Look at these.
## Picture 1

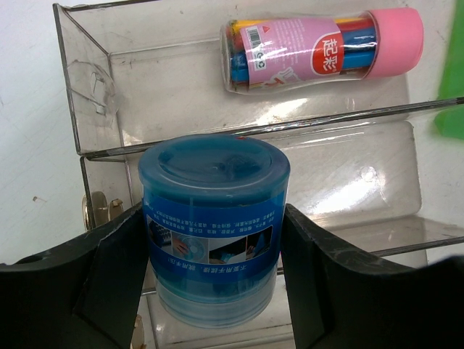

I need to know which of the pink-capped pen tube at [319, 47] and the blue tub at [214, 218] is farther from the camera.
The pink-capped pen tube.
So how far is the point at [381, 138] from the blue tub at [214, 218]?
178 millimetres.
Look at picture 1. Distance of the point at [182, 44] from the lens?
210 millimetres.
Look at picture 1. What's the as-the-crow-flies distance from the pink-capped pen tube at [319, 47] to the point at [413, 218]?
152 millimetres.
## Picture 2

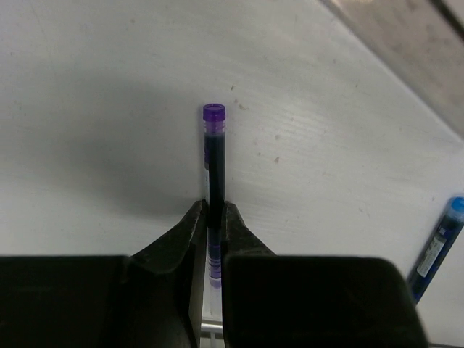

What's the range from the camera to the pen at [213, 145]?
126 millimetres.
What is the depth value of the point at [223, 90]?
118 millimetres.
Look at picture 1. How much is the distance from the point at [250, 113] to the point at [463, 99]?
156 millimetres.
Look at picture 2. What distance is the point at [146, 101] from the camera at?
119 millimetres.
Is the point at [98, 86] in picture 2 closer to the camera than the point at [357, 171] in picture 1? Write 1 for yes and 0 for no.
1
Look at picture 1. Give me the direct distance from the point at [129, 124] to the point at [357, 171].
177 millimetres.
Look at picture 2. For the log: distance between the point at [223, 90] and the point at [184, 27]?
28 millimetres.
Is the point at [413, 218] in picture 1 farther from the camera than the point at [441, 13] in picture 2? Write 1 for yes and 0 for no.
1
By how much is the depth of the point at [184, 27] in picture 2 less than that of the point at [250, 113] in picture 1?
108 millimetres.
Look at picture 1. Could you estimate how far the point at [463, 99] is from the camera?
206 millimetres.
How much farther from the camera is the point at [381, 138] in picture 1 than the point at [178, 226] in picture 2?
110 millimetres.
